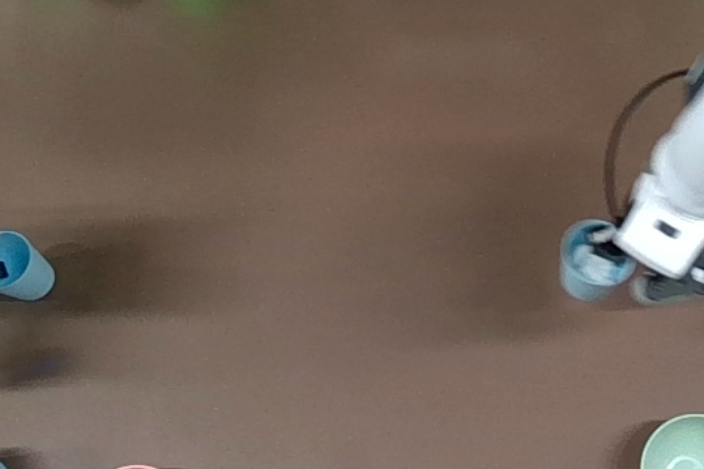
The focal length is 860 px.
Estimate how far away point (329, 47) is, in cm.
124.0
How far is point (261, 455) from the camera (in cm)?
104.6
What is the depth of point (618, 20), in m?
1.25
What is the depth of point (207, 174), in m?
1.18
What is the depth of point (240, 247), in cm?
113.8
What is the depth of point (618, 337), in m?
1.08
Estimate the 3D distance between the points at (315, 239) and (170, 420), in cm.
29.0
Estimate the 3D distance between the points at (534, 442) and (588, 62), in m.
0.54
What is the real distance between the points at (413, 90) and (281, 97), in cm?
18.7
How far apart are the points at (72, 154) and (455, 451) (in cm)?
66.8
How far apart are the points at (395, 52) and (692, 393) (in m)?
0.62
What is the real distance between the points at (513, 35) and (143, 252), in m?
0.59
